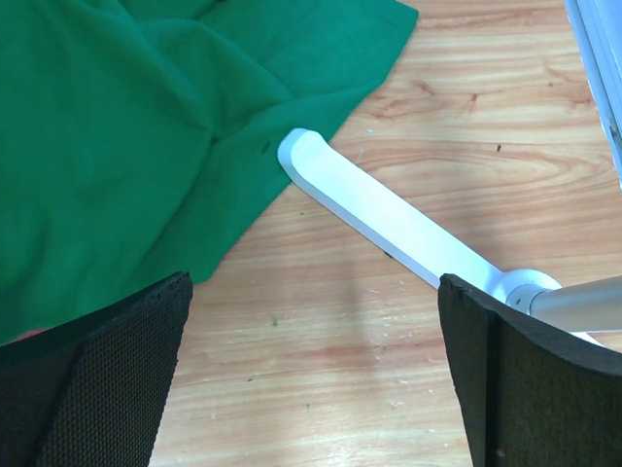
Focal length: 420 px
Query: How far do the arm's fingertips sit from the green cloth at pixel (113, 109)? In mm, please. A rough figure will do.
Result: 165 mm
